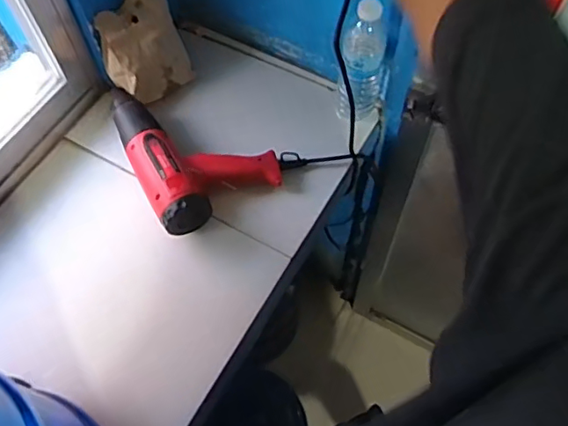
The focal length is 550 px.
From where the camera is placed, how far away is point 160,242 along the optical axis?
0.740m

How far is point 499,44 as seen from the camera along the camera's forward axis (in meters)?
0.258

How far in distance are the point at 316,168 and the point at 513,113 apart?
1.795 feet

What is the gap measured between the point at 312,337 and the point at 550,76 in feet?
4.143

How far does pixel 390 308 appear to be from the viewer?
1.412 meters

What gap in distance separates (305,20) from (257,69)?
4.53 inches

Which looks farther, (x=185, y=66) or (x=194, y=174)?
(x=185, y=66)

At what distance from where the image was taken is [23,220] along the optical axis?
78.1 centimetres

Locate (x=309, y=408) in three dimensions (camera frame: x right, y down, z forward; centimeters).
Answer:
(6.4, 49.6, 138.9)

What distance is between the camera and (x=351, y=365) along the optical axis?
1424mm

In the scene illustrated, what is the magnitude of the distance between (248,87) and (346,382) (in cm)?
86.5

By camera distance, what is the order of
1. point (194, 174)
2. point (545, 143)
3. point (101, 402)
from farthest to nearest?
point (194, 174) > point (101, 402) > point (545, 143)

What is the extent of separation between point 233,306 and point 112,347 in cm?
16.0

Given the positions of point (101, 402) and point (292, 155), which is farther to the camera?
point (292, 155)

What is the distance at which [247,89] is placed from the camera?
0.874 meters

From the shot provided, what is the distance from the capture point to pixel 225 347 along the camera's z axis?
0.716 metres

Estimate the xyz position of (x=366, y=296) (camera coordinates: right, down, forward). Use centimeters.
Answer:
(21.6, 21.9, 144.3)

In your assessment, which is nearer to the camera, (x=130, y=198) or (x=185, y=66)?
(x=130, y=198)

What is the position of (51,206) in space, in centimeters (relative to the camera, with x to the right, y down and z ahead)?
(-33.3, -0.9, 78.5)

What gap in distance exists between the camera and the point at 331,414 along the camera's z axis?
138.6 cm

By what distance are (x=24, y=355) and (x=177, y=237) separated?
23.7 cm

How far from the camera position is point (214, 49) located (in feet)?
2.951

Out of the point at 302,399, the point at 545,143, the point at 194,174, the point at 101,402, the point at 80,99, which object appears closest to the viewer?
the point at 545,143
